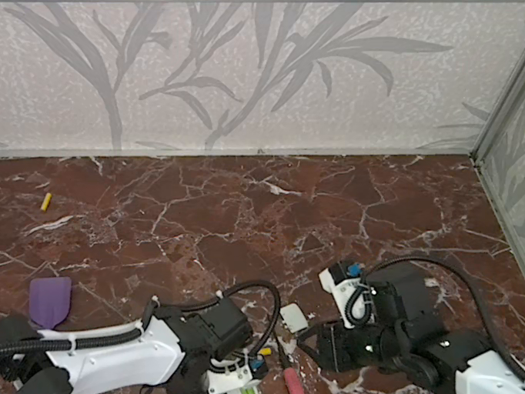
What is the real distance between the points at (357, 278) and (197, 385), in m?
0.262
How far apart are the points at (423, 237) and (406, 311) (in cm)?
49.0
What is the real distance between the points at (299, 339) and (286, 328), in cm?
13.8
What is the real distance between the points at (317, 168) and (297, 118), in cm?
11.7
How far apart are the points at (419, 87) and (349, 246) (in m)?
0.372
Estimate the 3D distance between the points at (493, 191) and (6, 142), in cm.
108.2
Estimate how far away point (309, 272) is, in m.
1.055
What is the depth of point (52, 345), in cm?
51.0
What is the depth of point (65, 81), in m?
1.149
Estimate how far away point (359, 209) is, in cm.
116.1
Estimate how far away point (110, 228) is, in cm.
112.4
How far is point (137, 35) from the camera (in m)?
1.068
